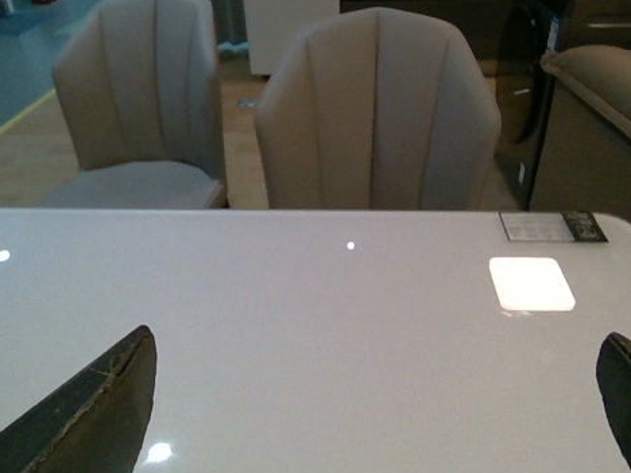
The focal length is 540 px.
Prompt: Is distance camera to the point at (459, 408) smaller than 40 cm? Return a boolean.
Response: False

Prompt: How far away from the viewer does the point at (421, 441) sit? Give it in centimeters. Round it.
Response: Approximately 50 cm

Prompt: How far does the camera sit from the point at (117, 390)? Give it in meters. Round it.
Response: Approximately 0.08 m

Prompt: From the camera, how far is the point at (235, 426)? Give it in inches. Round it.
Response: Approximately 20 in

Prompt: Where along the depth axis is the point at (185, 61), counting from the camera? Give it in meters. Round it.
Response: Approximately 1.21 m

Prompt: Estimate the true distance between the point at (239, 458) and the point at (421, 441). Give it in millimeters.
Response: Approximately 167 mm

